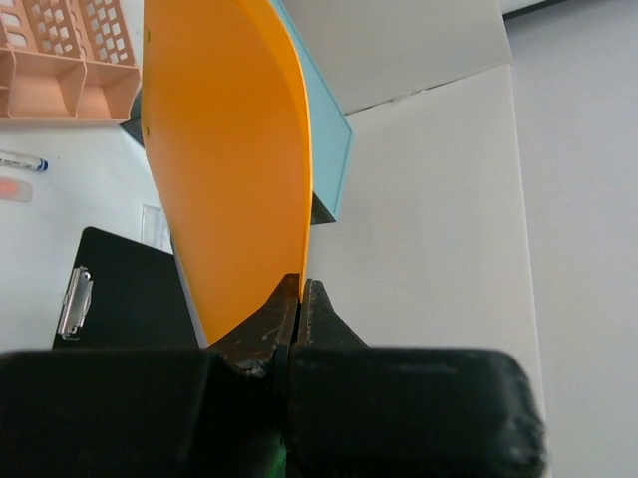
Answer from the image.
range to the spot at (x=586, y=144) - 777 mm
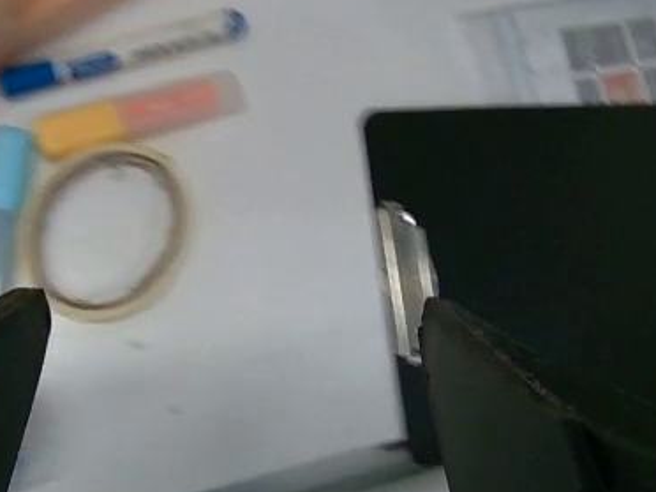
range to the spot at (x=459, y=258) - 442 mm
